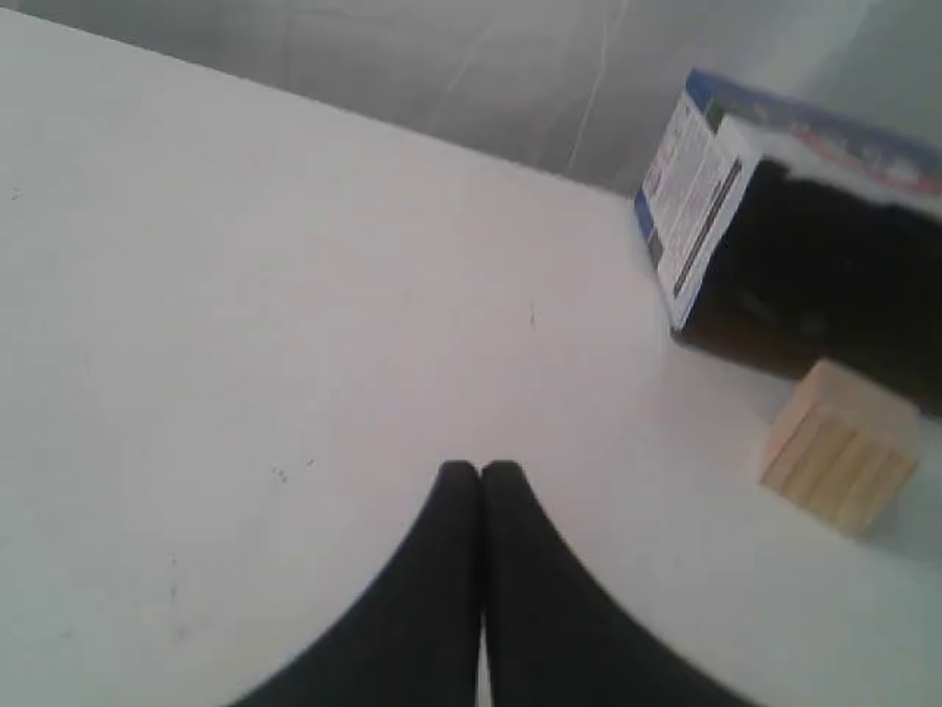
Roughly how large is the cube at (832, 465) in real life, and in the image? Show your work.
Real size: about 9.0 cm
Endpoints: (805, 510), (881, 386)
Apparent size = sqrt((881 - 805)^2 + (510 - 386)^2) = 145 px
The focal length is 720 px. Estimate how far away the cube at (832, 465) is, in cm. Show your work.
Distance = focal length * real size / apparent size = 720 * 9.0 / 145 = 44.7 cm
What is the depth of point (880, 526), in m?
0.436
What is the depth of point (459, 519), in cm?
9.4
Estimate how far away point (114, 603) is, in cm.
25.5
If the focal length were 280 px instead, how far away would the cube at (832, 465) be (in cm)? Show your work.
Distance = focal length * real size / apparent size = 280 * 9.0 / 145 = 17.4 cm
